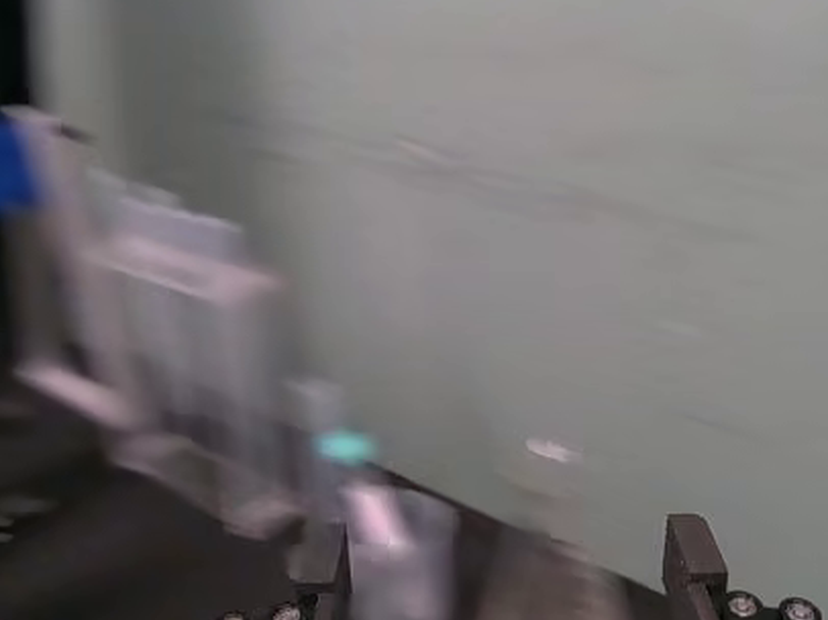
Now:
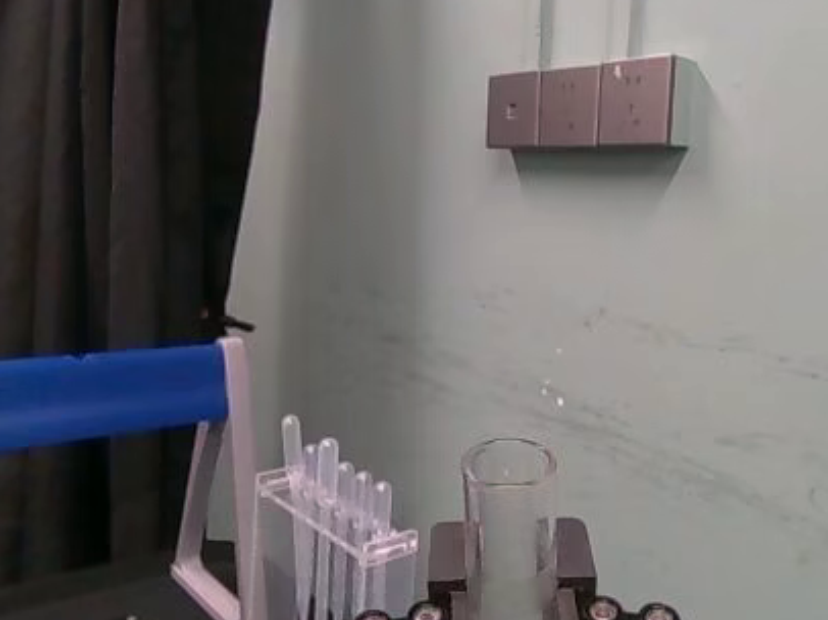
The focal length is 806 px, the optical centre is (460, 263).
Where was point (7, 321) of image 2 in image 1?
out of view
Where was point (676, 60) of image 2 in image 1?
out of view
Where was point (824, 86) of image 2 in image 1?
out of view
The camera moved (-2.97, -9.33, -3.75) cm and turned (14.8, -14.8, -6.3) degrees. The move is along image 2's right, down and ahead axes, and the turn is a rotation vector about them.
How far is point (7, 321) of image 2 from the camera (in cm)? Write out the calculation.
Match in image 1: out of view, so can't triangulate
Estimated depth ~ 114.6 cm
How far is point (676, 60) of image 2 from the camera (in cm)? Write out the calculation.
Match in image 1: out of view, so can't triangulate
Estimated depth ~ 77.2 cm
